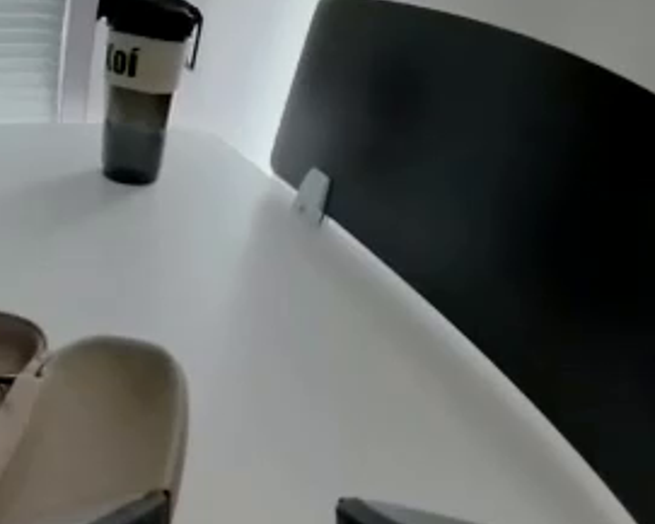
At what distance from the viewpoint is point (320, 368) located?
9.88 inches

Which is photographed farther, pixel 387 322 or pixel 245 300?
pixel 387 322

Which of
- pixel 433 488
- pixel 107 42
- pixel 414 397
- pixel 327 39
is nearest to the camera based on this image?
pixel 433 488

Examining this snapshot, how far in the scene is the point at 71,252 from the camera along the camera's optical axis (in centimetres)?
24.8

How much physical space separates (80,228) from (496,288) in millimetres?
363

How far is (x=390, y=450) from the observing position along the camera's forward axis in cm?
21.4

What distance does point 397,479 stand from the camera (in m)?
0.20

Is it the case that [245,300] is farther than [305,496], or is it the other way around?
[245,300]

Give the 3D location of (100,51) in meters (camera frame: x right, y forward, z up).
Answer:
(-0.343, 0.478, 0.351)

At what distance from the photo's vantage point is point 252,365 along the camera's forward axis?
22.9 centimetres

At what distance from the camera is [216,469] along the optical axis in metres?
0.16

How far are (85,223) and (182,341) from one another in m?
0.17

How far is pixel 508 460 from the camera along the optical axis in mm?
244

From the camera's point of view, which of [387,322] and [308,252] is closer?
[387,322]

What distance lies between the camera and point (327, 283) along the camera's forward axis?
0.34 metres

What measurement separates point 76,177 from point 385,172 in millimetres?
334

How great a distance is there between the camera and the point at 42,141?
0.40 m

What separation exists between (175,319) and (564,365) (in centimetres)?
29.7

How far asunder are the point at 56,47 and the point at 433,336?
67.4cm

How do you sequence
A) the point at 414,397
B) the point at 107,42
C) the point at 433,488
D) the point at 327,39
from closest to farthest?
the point at 433,488, the point at 414,397, the point at 107,42, the point at 327,39

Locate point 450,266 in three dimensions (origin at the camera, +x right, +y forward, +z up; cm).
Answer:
(11.1, 33.1, -0.3)

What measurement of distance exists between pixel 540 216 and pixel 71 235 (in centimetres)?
38.0

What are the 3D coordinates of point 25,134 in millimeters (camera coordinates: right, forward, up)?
(-412, 398, 198)
